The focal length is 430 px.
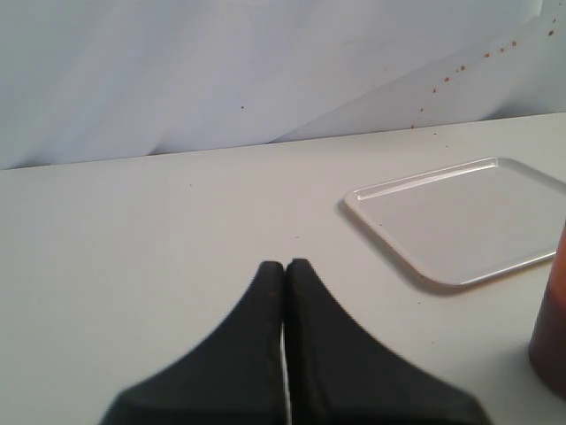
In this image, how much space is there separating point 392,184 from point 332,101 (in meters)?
0.195

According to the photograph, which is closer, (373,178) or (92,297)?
(92,297)

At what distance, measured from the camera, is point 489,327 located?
35.7 centimetres

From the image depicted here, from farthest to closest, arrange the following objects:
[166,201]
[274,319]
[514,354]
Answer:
[166,201], [514,354], [274,319]

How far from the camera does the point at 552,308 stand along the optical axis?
28.0cm

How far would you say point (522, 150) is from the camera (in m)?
0.640

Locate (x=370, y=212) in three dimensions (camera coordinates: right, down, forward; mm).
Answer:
(105, 23, 512)

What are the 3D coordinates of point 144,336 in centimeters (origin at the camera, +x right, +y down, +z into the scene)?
(-11.3, 11.9, 36.2)

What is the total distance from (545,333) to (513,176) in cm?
32.9

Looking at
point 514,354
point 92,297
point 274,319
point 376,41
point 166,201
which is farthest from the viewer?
point 376,41

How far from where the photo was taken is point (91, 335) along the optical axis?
366mm

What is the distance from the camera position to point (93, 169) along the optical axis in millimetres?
651

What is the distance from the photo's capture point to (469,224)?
1.584 feet

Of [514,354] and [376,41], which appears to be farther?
[376,41]

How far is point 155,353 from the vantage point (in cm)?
34.6

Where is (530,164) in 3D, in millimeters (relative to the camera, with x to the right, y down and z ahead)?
(339, -39, 600)

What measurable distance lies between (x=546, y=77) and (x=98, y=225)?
2.390 feet

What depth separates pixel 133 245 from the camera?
0.474 m

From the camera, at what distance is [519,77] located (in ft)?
2.379

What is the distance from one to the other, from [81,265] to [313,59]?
419 mm

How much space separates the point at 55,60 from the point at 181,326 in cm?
42.0

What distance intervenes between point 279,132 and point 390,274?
34.8cm
